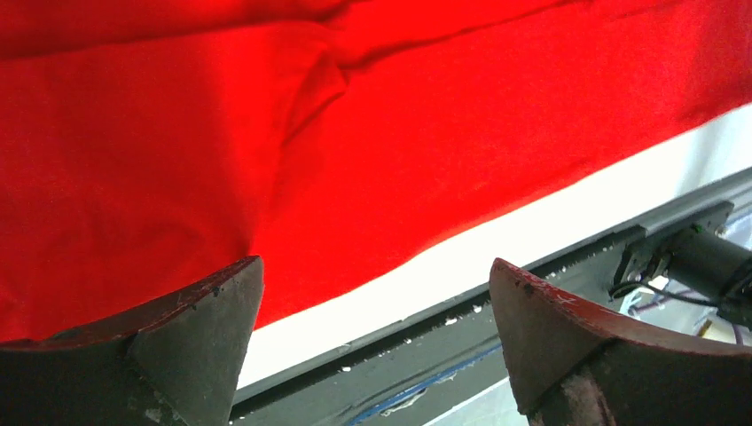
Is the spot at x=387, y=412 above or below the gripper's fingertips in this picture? The spot at x=387, y=412 appears below the gripper's fingertips in the picture.
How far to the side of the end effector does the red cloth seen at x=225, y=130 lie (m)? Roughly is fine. For the red cloth seen at x=225, y=130: 0.06 metres to the left.
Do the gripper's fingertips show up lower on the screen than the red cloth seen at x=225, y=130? Yes.
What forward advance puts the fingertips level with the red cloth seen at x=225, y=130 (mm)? About 42 millimetres, forward only.
